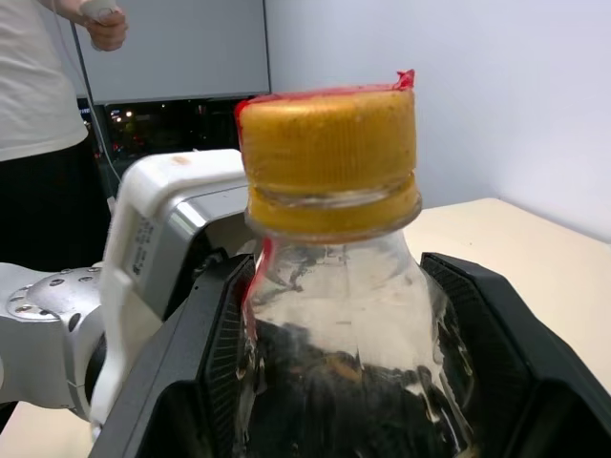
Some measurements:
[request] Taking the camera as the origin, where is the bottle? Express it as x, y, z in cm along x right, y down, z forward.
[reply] [0.8, -1.0, 6.1]
